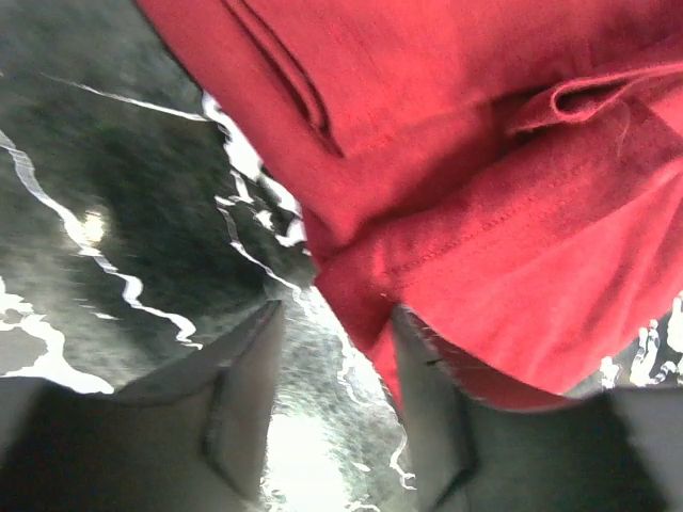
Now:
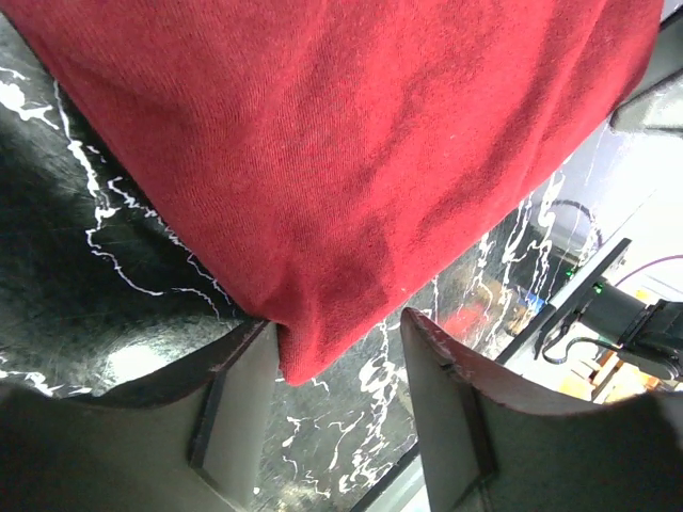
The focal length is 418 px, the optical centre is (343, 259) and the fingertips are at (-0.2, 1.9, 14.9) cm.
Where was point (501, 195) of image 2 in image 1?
[600, 345]
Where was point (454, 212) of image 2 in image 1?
[562, 358]
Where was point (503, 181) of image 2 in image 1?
[600, 335]
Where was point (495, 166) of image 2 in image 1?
[593, 326]
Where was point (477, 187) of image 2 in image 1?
[580, 340]
